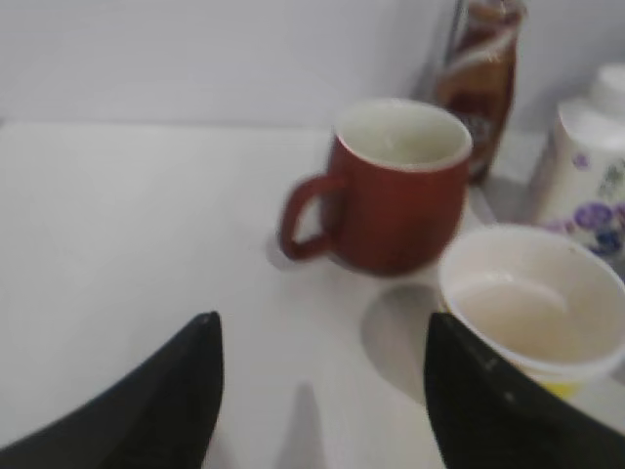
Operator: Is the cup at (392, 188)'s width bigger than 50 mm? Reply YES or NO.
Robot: YES
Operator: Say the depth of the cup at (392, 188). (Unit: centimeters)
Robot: Roughly 25.2 cm.
